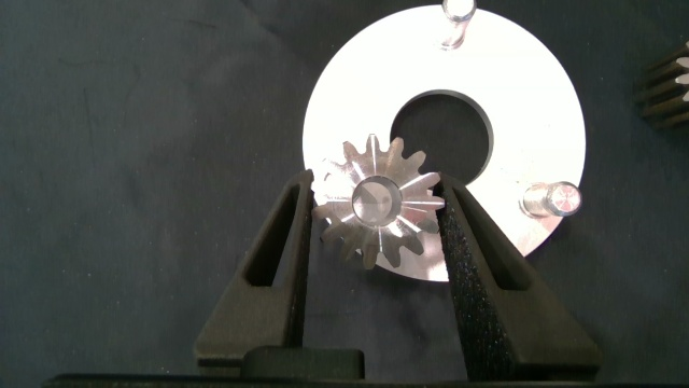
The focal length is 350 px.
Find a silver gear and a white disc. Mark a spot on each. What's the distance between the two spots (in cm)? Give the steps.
Silver gear: at (379, 206), depth: about 10.8 cm
White disc: at (391, 68), depth: about 17.9 cm
Difference in the image plane: about 6.9 cm
Depth difference = 17.9 - 10.8 = 7.1 cm
Distance = sqrt(difference in the image plane^2 + depth difference^2) = sqrt(6.9^2 + 7.1^2) = 9.9 cm
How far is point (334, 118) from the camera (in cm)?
17.8
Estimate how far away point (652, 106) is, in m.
0.173
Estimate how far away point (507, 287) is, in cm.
8.4
